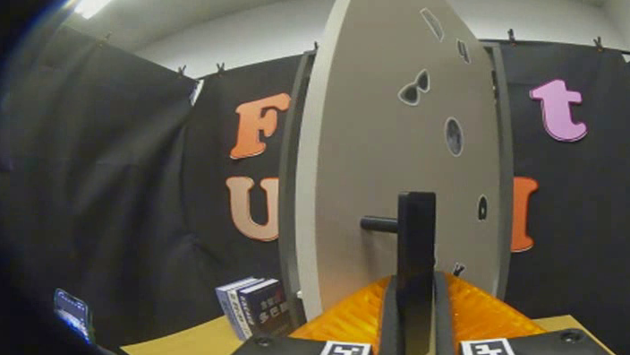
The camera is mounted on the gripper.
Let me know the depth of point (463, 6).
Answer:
128.4 cm
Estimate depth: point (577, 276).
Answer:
56.5 cm
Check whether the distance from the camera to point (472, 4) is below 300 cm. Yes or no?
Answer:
Yes
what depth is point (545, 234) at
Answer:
63.5 cm
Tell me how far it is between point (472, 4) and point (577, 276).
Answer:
172.1 cm
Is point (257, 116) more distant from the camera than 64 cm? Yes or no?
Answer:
Yes
